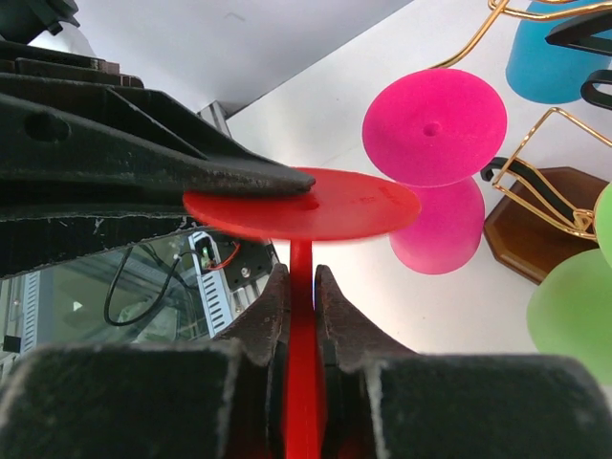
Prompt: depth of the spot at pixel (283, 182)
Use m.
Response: 0.127 m.

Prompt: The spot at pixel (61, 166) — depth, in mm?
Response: 97 mm from the camera.

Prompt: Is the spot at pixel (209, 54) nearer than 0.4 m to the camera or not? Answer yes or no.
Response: no

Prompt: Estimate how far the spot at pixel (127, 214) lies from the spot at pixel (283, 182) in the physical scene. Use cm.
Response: Somewhere around 5.0 cm.

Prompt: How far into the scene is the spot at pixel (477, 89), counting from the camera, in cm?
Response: It's 20.1 cm away.

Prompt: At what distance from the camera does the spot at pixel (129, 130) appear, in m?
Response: 0.133 m from the camera.

